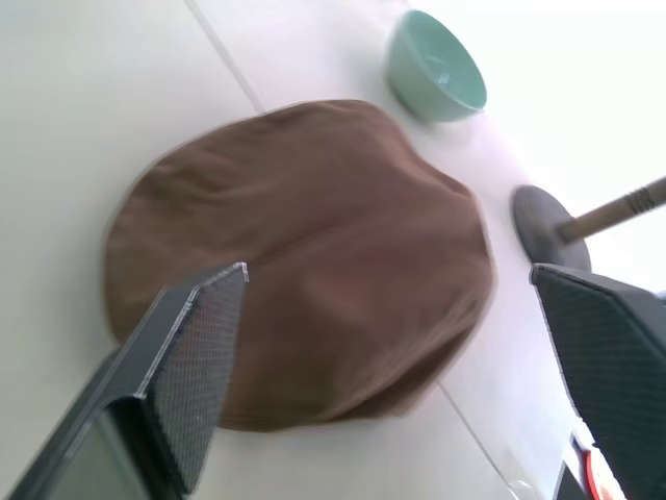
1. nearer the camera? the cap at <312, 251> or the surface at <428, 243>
The cap at <312, 251>
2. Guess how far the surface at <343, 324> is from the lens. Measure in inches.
Around 7.9 in
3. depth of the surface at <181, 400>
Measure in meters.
Around 0.066 m
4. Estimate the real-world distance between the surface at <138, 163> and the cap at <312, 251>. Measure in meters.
Around 0.129 m
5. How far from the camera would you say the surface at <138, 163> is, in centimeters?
Around 25.3 cm
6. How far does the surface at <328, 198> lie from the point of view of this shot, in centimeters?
Around 22.8 cm
